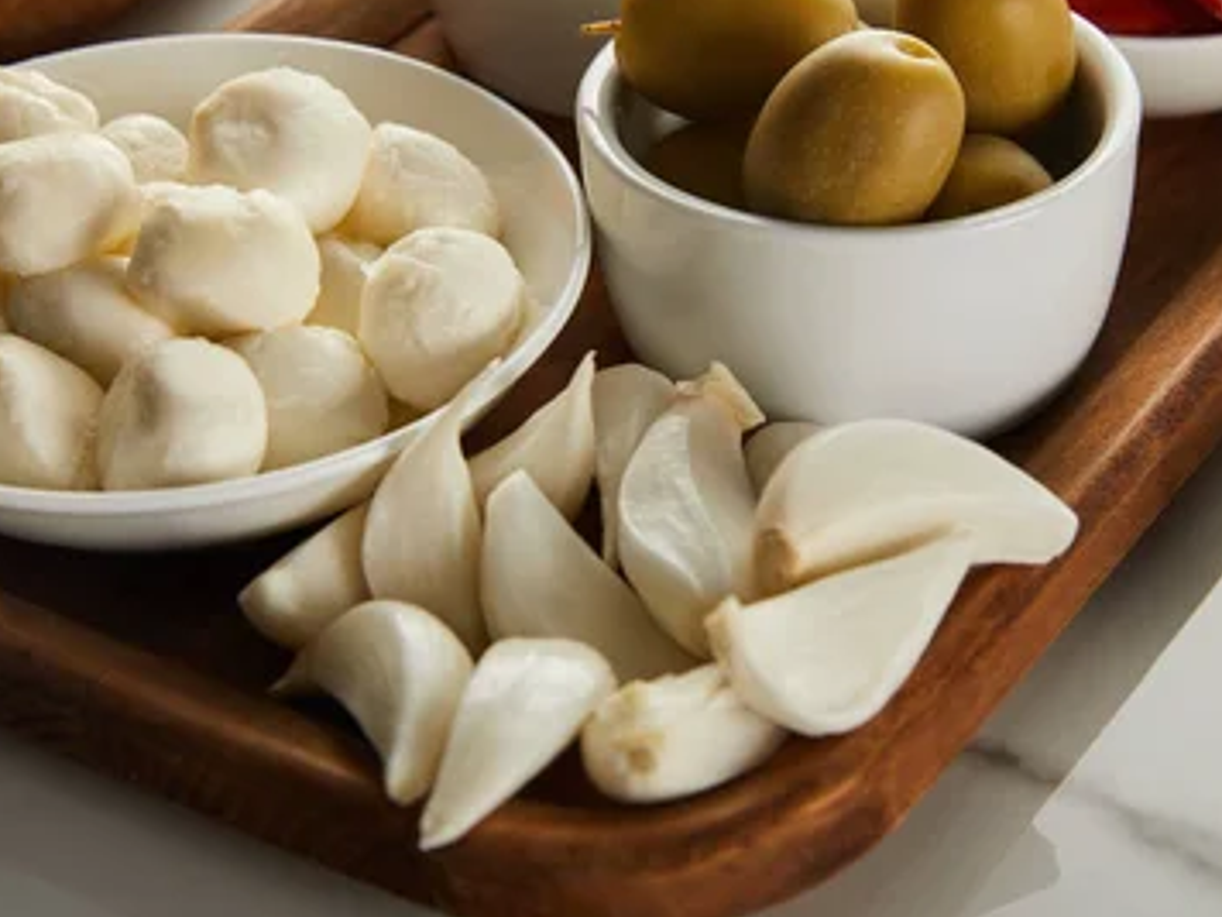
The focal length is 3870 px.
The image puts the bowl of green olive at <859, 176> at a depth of 48.1 cm.
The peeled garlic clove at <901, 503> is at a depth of 47.0 cm.
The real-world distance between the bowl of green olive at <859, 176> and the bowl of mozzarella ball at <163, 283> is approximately 8.8 cm.
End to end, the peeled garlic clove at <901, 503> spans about 3.6 cm.
